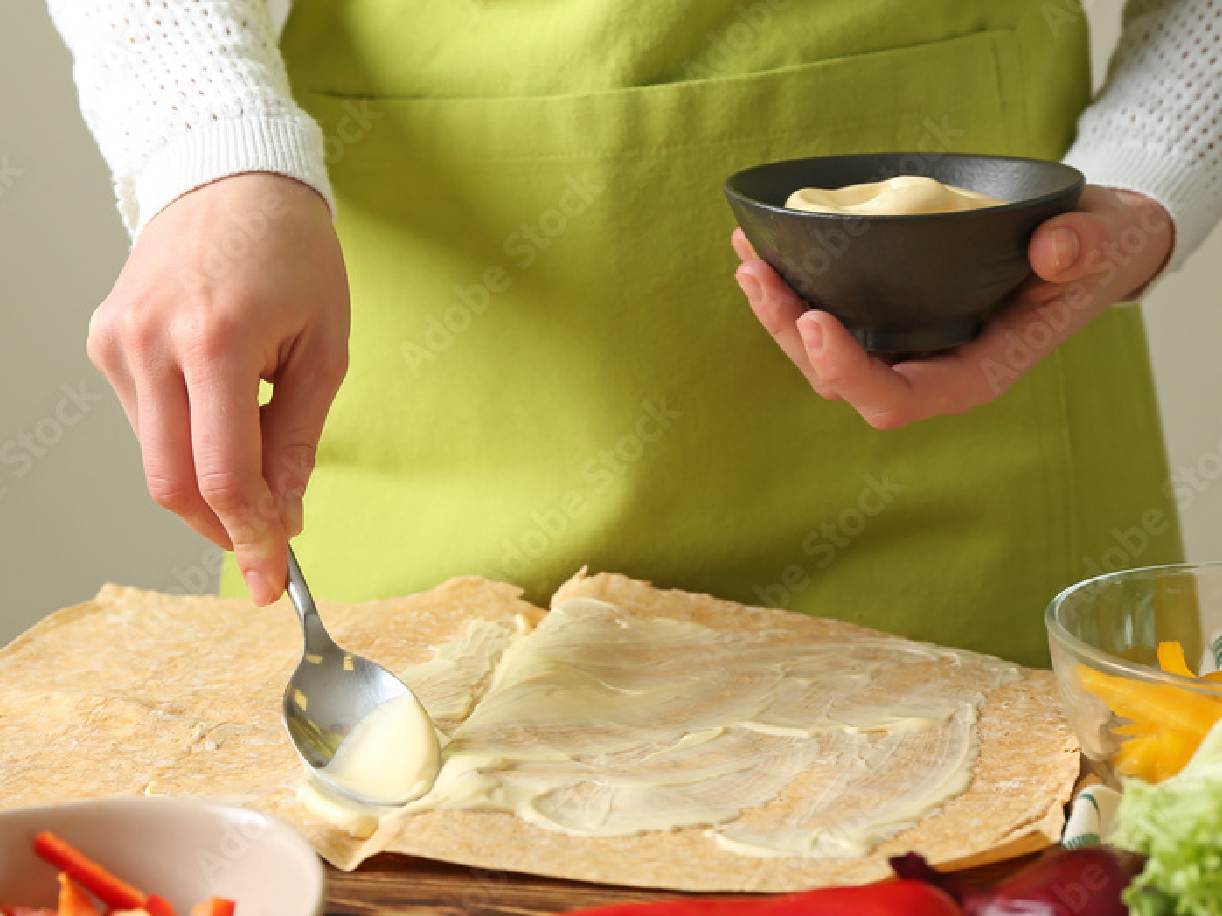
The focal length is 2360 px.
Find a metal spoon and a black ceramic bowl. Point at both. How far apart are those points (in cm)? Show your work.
Metal spoon: at (340, 700), depth ~ 84.9 cm
Black ceramic bowl: at (902, 252), depth ~ 78.4 cm
Offset in the image plane ~ 24.3 cm
Depth offset = 84.9 - 78.4 = 6.5 cm
Straight-line distance = sqrt(offset in the image plane**2 + depth offset**2) = sqrt(24.3**2 + 6.5**2) = 25.2 cm
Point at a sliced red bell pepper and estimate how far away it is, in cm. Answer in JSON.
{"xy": [88, 873], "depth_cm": 65.2}
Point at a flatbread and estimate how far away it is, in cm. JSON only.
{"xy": [229, 733], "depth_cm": 87.9}
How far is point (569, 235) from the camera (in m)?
0.975
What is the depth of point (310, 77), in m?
1.027
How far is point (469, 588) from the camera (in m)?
1.008
